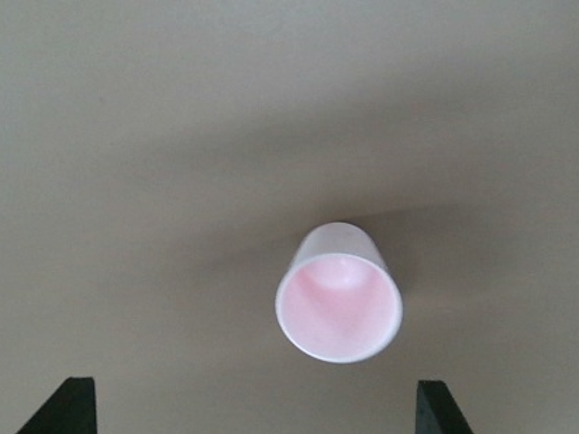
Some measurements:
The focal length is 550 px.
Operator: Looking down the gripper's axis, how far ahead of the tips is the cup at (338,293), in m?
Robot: 0.247
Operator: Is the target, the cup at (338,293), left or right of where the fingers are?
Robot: right
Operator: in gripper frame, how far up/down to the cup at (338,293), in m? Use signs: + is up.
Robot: -0.041
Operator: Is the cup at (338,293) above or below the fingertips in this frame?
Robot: above
